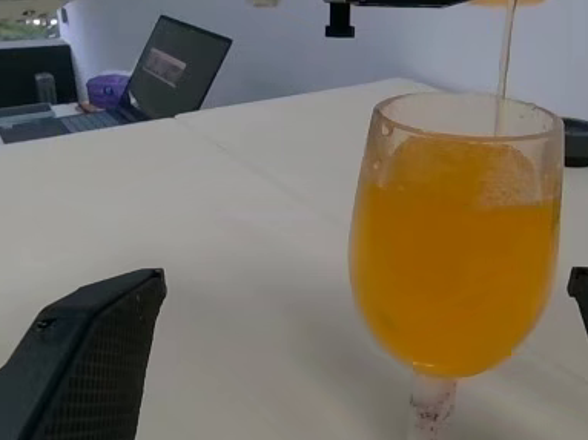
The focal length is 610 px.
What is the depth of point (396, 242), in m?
0.191
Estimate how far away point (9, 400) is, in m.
0.063
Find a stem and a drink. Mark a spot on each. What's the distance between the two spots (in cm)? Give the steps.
Stem: pixel (432, 394), depth ≈ 23.1 cm
Drink: pixel (456, 223), depth ≈ 18.0 cm
Difference in the image plane ≈ 6.5 cm
Depth difference = 23.1 - 18.0 = 5.1 cm
Distance = sqrt(difference in the image plane^2 + depth difference^2) = sqrt(6.5^2 + 5.1^2) = 8.3 cm
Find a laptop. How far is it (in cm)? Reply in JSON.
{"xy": [177, 69], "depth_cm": 117.8}
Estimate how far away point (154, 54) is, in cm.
125.1
